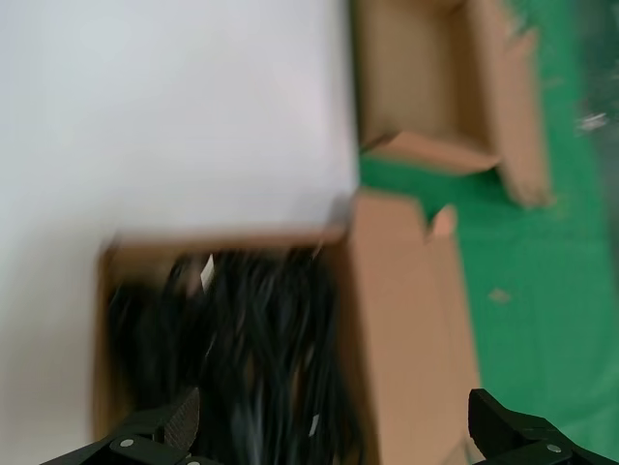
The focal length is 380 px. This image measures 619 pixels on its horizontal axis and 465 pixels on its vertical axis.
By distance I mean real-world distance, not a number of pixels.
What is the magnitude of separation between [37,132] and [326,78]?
27.6 centimetres

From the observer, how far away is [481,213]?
53.3 cm

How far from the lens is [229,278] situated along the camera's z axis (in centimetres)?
29.2

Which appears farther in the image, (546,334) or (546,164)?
(546,164)

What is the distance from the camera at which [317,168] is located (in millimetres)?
387

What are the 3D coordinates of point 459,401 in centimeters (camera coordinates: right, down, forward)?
(17.5, 19.6, 44.3)

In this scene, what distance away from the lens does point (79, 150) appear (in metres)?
0.271

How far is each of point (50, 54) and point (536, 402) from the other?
0.669 meters

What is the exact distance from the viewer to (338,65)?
0.426 meters

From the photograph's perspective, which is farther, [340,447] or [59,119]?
[340,447]

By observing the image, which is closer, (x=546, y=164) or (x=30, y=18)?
(x=30, y=18)

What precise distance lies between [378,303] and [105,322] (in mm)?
225

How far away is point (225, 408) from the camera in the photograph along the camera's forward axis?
261mm

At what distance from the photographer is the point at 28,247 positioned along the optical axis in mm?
246

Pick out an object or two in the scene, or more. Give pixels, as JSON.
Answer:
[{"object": "cords", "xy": [251, 349]}]

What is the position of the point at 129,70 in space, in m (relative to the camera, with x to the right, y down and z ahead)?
(-0.146, -0.132, 0.300)

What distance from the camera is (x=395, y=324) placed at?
0.371 metres

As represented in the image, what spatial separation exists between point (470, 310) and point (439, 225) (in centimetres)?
11.9
